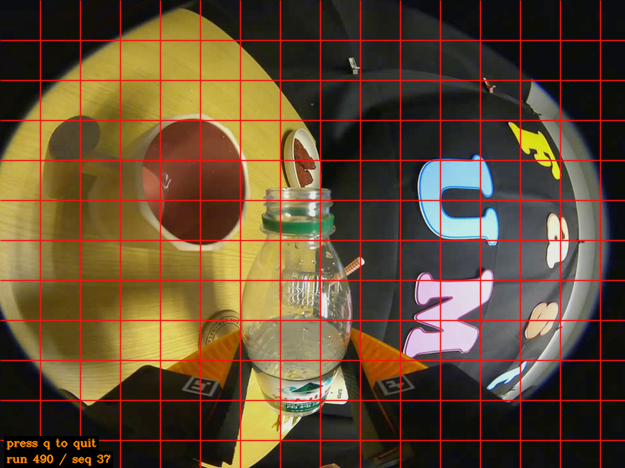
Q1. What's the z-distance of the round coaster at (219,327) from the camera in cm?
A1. 22.5

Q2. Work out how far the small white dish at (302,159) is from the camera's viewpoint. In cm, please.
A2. 51.3

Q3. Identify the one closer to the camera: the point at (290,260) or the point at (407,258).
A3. point at (290,260)

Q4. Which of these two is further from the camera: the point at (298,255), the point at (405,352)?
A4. point at (405,352)

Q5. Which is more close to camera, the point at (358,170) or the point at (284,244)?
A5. point at (284,244)

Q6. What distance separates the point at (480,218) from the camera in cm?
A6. 49.6

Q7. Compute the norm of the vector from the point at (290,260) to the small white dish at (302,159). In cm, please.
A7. 48.1

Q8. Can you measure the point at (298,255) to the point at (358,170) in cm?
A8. 61.2

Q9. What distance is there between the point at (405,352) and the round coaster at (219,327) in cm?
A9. 58.4

